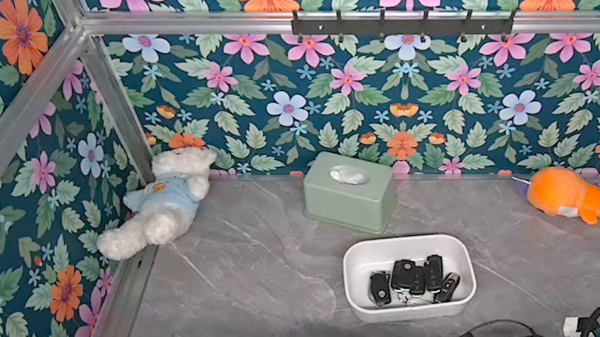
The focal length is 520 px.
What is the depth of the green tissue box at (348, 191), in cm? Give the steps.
Edges: (303, 187), (394, 195)
Actual size ≈ 19.4 cm
Size in the image = √((394 - 303)² + (195 - 187)²) = 91 px
Distance = focal length · actual size / size in the image = 520 · 19.4 / 91 = 110.9 cm
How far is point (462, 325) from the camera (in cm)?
98.7
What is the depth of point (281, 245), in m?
1.109
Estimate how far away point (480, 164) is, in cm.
123.9
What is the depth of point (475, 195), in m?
1.200
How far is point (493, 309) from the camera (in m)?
1.012
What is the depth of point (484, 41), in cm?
100.3
